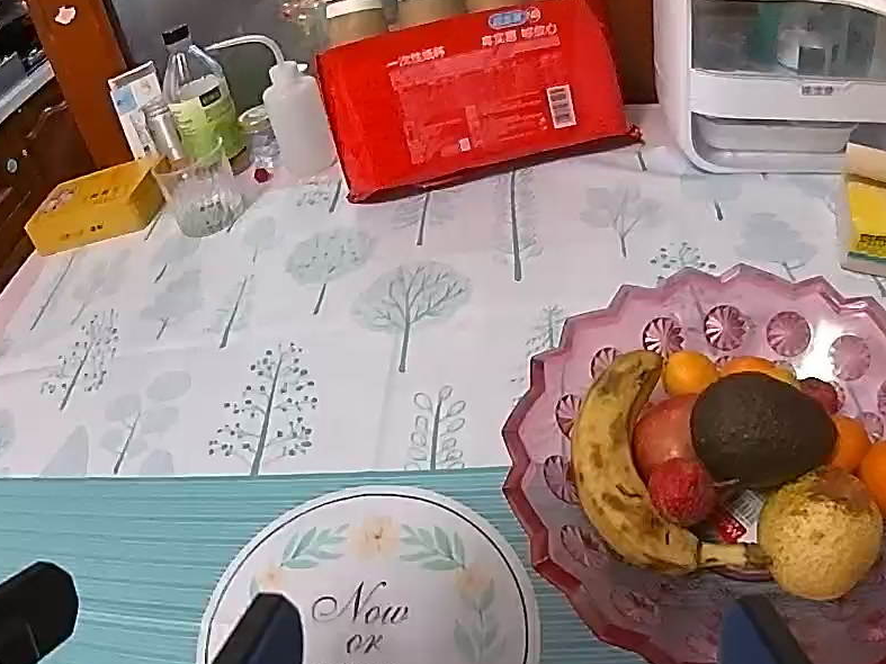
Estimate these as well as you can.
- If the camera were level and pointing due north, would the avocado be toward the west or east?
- East.
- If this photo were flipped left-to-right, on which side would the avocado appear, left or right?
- Left.
